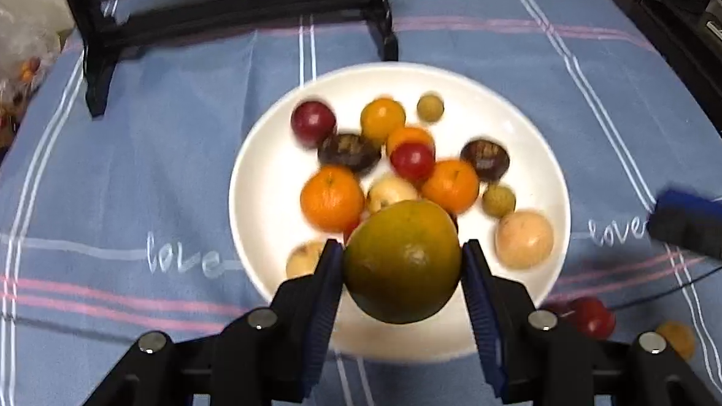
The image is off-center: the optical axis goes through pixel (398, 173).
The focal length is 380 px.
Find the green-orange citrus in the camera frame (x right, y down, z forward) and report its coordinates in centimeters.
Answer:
0.1, 3.2, 10.6
